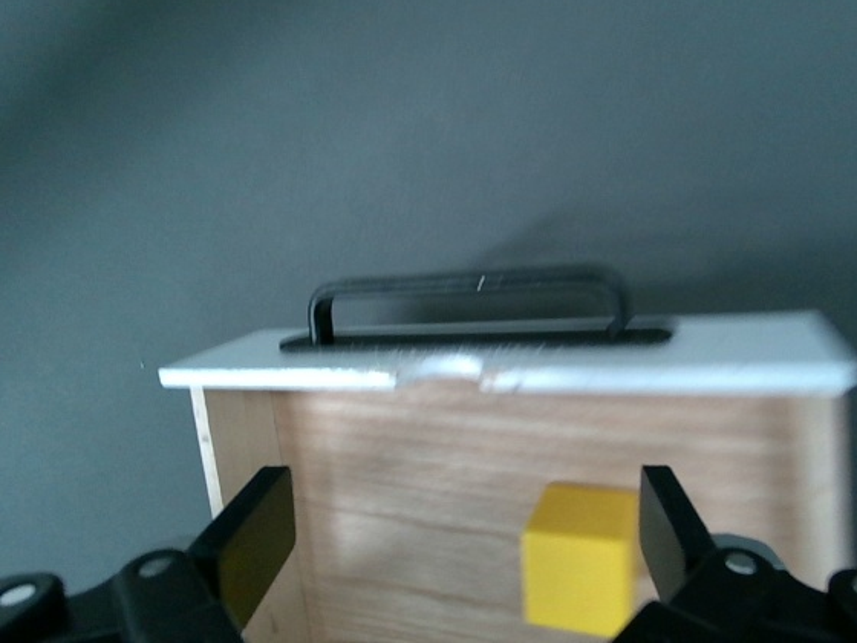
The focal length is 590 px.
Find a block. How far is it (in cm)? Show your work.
Pixel: (579, 554)
Edge pixels: (522, 556), (635, 563)
Apparent size = √((635 - 522)² + (563 - 556)²) = 113 px
Actual size ≈ 5.3 cm
Depth = focal length · actual size / apparent size = 590 · 5.3 / 113 = 27.7 cm
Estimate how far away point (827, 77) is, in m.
0.333
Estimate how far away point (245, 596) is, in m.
0.125
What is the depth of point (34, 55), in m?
0.473
